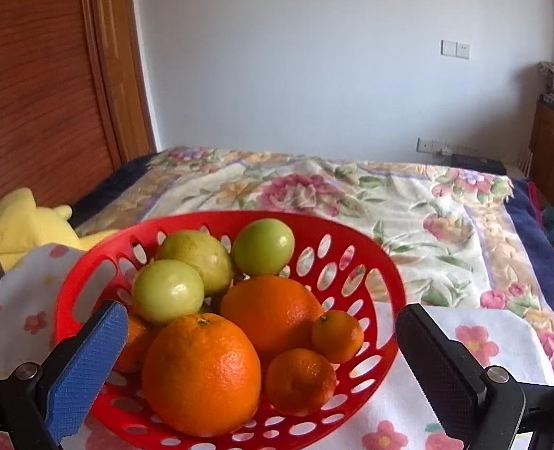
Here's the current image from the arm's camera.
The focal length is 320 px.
How far from the camera would you say the surface at <379, 239> is?
32.7 inches

If I'm looking through this camera, how far away is the surface at <464, 46>?
53.6 inches

Tell me how far into the scene the surface at <410, 449> sits, measured from the camera.
7.5 inches

Depth to the surface at <83, 331>, please.
3.3 inches

Is it the surface at <248, 444> or the surface at <406, 48> that's closer to the camera?
the surface at <248, 444>

